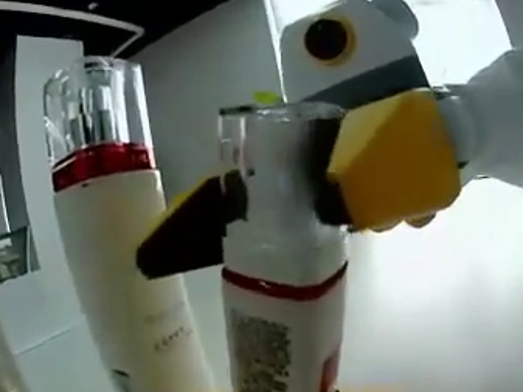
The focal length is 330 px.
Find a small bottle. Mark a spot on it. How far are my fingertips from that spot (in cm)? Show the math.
Where the fingertips would meet: at (264, 370), depth ≈ 12.4 cm
Small bottle: at (284, 257), depth ≈ 7.1 cm
Ahead = object depth − fingertip depth = 7.1 − 12.4 = -5.3 cm
Right of the fingertips ≈ 0.5 cm
Down from the fingertips ≈ -4.7 cm
Distance = √(ahead² + right² + down²) = √((-5.3)² + 0.5² + (-4.7)²) = 7.1 cm
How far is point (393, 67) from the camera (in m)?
0.131
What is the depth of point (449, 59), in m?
1.767
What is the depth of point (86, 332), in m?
0.270
